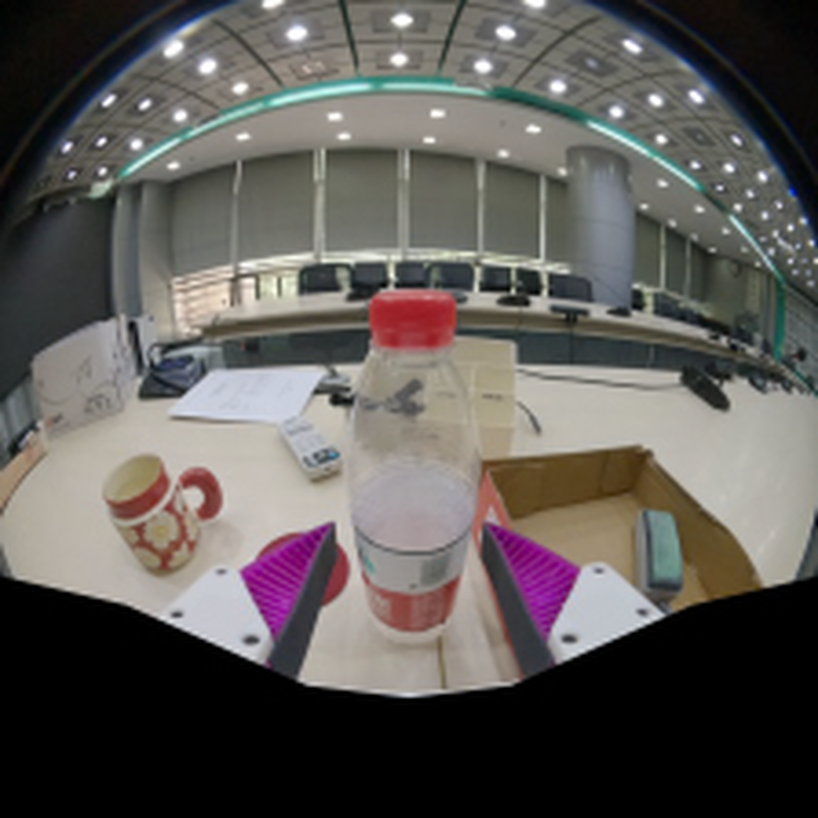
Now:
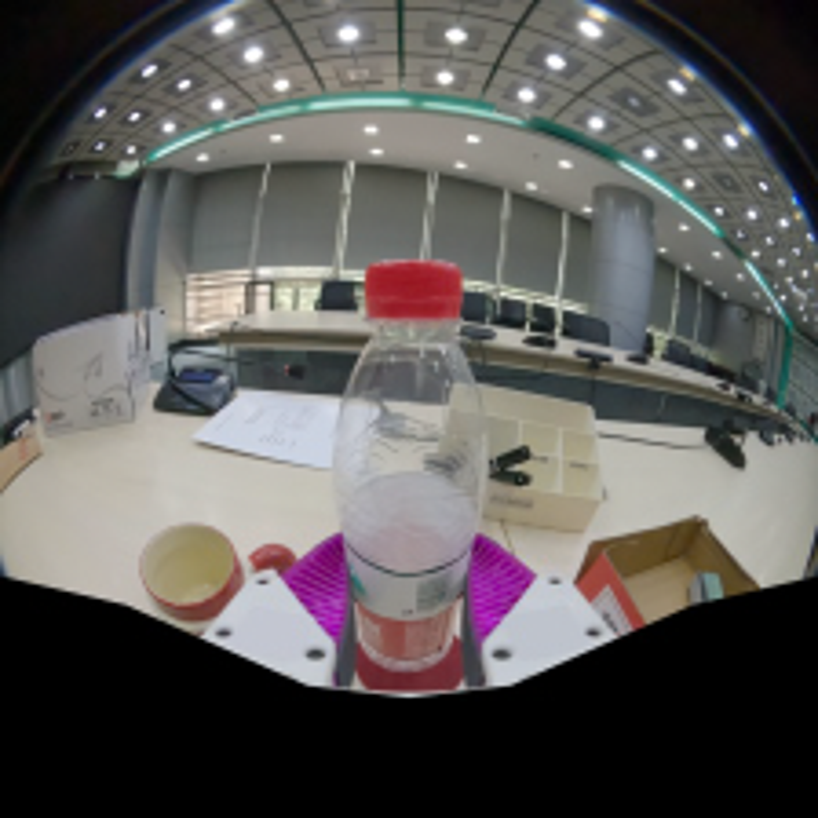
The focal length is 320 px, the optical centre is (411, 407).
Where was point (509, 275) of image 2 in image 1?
[490, 243]
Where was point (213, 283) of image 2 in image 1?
[198, 282]
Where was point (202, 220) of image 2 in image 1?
[181, 225]
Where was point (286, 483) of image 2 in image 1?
[236, 437]
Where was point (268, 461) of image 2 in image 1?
[226, 423]
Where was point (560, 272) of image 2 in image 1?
[542, 235]
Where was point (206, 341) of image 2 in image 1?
[196, 339]
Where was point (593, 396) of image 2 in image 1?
[572, 349]
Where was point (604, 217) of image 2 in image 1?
[579, 177]
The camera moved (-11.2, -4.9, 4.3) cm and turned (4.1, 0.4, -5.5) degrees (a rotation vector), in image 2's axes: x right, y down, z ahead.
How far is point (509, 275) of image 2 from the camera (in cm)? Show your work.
Same point in image 1: (490, 243)
Lens distortion: too large to triangulate
Depth by eye ≈ 482.6 cm
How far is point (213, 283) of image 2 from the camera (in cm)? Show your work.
Same point in image 1: (198, 282)
Lens distortion: too large to triangulate
Depth by eye ≈ 389.4 cm
